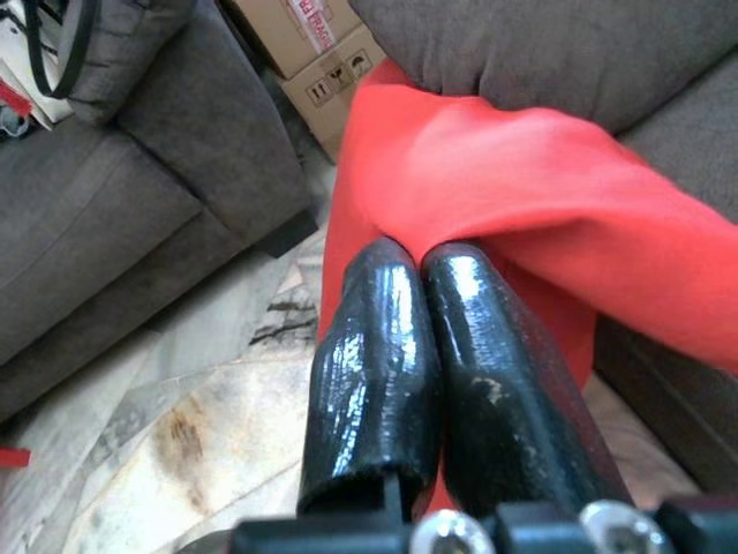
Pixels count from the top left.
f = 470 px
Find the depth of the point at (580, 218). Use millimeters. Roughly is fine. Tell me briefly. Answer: Maybe 93 mm.
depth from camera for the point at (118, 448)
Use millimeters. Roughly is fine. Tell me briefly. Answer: Maybe 951 mm.
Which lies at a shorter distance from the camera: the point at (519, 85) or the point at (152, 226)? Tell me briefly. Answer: the point at (519, 85)
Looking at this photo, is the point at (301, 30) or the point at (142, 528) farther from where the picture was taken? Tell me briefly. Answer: The point at (301, 30) is deeper.
